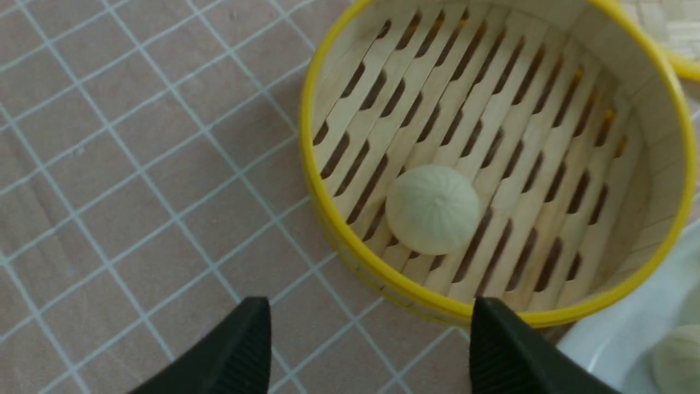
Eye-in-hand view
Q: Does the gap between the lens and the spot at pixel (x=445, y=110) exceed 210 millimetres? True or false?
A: True
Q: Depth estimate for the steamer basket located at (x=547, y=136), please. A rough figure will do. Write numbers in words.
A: Three hundred eighteen millimetres
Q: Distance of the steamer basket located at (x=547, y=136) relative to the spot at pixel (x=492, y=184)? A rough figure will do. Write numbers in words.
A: Fifty-one millimetres
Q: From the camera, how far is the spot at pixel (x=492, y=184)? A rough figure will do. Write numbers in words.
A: Three hundred five millimetres
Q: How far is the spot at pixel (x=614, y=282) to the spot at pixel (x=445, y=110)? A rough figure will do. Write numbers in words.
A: One hundred forty-one millimetres
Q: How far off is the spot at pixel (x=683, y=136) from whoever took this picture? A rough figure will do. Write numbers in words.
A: Two hundred seventy-nine millimetres
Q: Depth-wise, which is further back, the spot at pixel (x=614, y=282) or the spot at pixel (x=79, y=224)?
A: The spot at pixel (x=79, y=224)
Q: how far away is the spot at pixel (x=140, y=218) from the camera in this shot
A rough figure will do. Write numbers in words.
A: Three hundred fourteen millimetres
